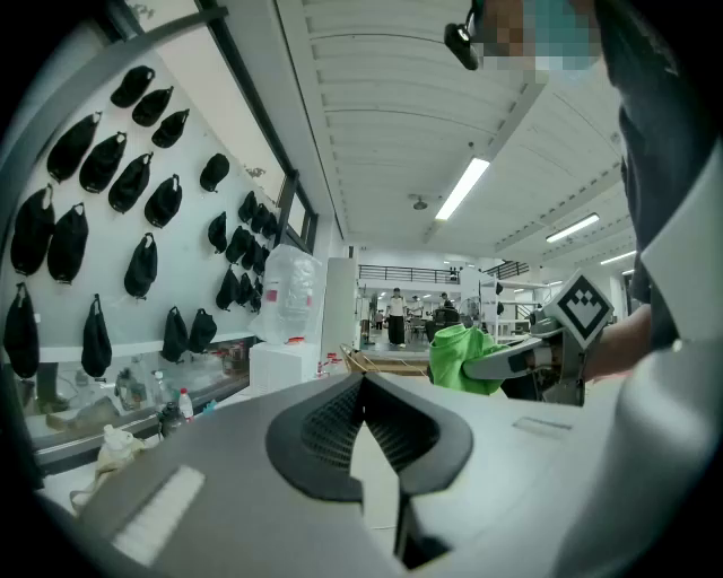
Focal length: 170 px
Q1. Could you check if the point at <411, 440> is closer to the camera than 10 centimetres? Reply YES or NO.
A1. YES

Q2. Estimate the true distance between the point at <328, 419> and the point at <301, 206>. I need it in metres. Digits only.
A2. 2.529

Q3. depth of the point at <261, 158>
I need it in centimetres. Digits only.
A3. 115.1

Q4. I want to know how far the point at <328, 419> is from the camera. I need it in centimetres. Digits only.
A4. 6.9

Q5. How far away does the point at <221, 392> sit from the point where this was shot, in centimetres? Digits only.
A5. 84.9

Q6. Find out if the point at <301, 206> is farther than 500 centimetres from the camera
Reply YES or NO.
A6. NO

